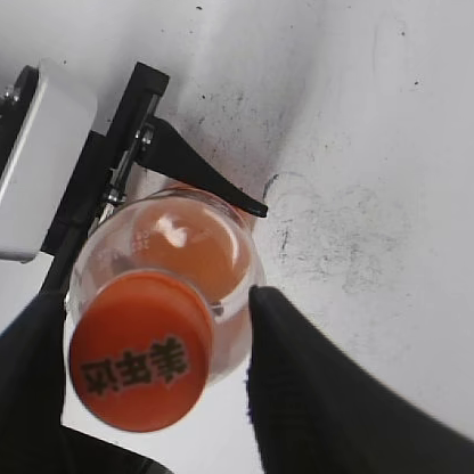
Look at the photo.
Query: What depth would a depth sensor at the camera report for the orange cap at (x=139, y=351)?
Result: Approx. 0.11 metres
